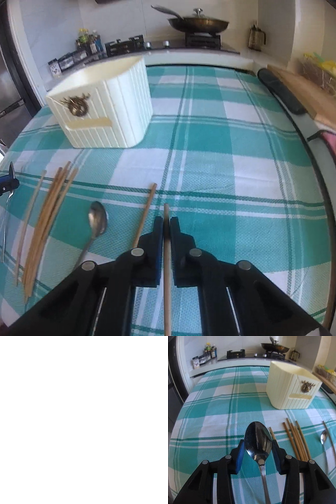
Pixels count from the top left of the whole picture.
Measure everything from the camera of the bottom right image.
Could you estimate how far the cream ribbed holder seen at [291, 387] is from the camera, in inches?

6.9

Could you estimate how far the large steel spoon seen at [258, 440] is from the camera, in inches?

3.9

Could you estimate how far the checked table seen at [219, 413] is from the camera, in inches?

8.9

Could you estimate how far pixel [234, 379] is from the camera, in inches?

14.1

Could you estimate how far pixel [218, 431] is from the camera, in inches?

7.5

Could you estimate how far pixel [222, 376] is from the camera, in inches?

15.5

